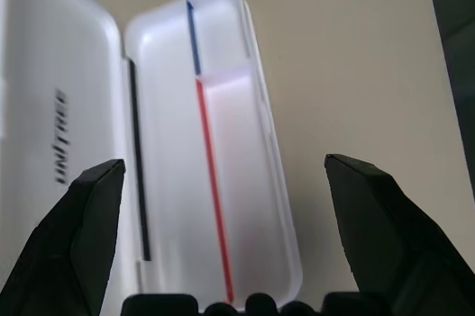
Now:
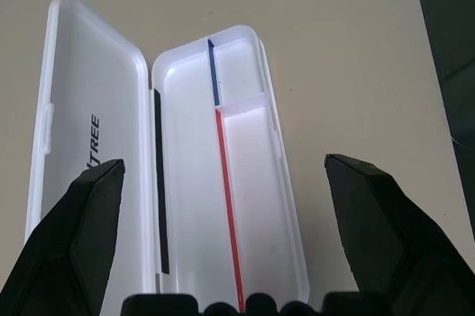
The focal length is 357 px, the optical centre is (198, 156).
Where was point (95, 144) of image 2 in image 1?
[61, 122]
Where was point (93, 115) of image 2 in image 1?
[57, 89]
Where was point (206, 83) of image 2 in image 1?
[186, 51]
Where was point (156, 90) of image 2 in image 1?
[130, 59]
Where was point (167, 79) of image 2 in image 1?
[142, 47]
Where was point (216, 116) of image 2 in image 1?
[198, 87]
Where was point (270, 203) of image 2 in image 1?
[259, 183]
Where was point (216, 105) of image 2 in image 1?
[197, 75]
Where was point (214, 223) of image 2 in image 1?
[198, 206]
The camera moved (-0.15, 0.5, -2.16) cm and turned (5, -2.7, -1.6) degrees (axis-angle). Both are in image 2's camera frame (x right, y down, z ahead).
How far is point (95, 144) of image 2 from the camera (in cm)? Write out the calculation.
Match in image 1: (61, 122)
Lens distortion: small
With the camera's turn undone = (61, 122) rotated by (-5, 2.7, 1.6) degrees = (81, 150)
Parallax in x = 81 - 95 = -14 px
Pixels from centre = 81 - 198 = -117 px
Depth = (focal length · move right - pixels from centre · move ahead) / parallax = (357 · (-0.15) - (-117) · (-2.16)) / (-14) = (-53.55 - 252.72) / (-14) = -306.27 / (-14) = 21.9 cm
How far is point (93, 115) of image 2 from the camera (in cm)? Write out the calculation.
Match in image 1: (57, 89)
Lens distortion: small
With the camera's turn undone = (57, 89) rotated by (-5, 2.7, 1.6) degrees = (79, 118)
Parallax in x = 79 - 93 = -14 px
Pixels from centre = 79 - 198 = -119 px
Depth = (focal length · move right - pixels from centre · move ahead) / parallax = (357 · (-0.15) - (-119) · (-2.16)) / (-14) = (-53.55 - 257.04) / (-14) = -310.59 / (-14) = 22.2 cm
